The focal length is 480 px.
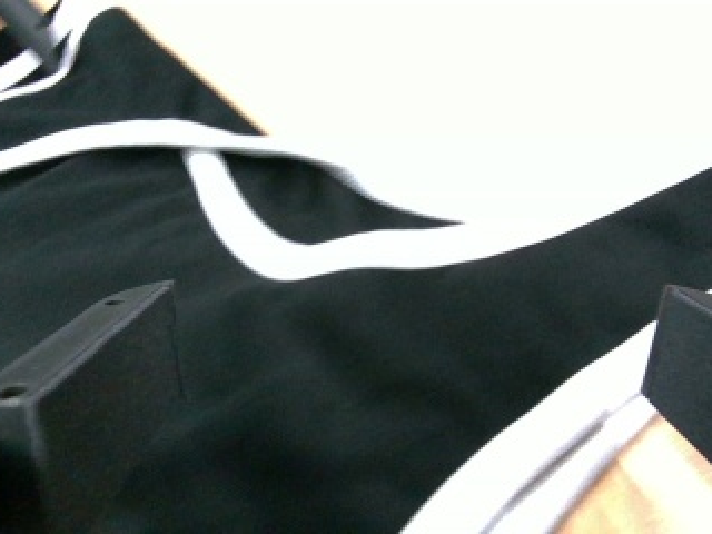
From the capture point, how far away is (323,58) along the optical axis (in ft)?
0.712

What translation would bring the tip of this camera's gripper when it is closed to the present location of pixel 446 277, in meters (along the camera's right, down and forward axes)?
(0.014, -0.006, 0.022)

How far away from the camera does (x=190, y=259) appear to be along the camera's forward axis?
15.1 cm

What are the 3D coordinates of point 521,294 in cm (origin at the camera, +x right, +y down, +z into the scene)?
(4.4, 0.7, 12.8)

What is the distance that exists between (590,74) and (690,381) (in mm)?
151

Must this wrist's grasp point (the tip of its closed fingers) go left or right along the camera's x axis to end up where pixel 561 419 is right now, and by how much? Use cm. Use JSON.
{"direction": "right", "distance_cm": 3.6}

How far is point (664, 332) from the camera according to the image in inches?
3.36

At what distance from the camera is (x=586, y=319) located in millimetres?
122

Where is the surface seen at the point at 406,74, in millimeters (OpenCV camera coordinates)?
(21, -81, 203)

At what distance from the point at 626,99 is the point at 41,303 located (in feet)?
0.702

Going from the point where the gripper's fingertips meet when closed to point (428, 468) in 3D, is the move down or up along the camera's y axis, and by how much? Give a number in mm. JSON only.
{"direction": "down", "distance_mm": 36}

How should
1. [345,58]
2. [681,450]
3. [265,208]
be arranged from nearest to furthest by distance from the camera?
[681,450]
[265,208]
[345,58]

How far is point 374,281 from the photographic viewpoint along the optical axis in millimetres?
137

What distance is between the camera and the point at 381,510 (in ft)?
0.335

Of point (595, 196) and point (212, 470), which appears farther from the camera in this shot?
point (595, 196)

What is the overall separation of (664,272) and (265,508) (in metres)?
0.119

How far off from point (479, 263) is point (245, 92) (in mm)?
131

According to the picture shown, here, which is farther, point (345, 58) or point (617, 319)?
point (345, 58)

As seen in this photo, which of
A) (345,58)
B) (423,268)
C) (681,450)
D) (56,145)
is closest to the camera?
(681,450)

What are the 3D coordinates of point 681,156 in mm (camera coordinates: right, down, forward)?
(109, -37, 159)

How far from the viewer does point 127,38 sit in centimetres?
23.9

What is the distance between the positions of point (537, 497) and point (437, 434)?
0.96 inches

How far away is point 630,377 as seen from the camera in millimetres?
111

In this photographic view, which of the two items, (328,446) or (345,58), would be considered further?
(345,58)

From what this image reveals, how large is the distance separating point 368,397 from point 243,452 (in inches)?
1.25

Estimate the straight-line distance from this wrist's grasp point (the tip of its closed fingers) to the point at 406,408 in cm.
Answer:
2.5

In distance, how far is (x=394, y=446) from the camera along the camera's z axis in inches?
4.33
